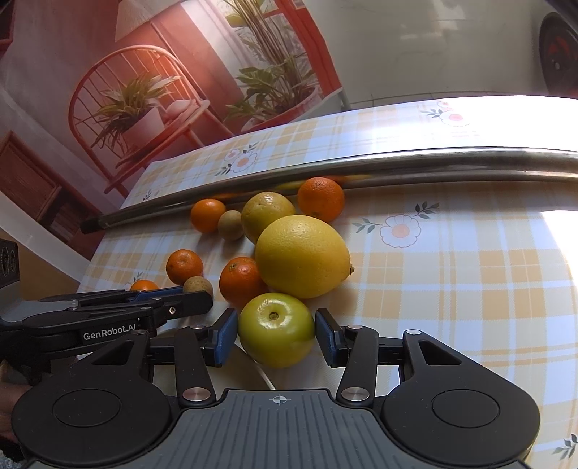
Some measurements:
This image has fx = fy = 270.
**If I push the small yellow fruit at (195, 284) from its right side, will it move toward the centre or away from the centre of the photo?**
Away from the centre

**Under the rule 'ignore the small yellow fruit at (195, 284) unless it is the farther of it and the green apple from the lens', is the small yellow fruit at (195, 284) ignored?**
No

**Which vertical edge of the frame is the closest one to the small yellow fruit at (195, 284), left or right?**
Left

